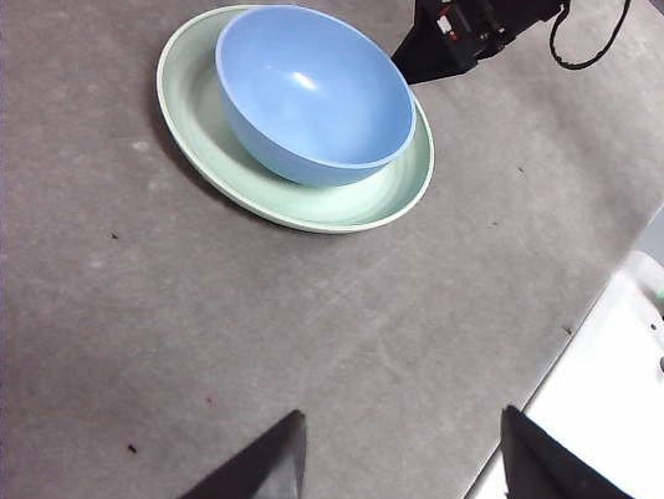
In the image, the sideways direction away from the blue bowl near x=315, y=97 for the gripper is right.
Compared with the green plate near x=371, y=200, the jaws are further to the right in the image.
Considering only the image's vertical axis, the way the green plate near x=371, y=200 lies from the blue bowl near x=315, y=97 is down.
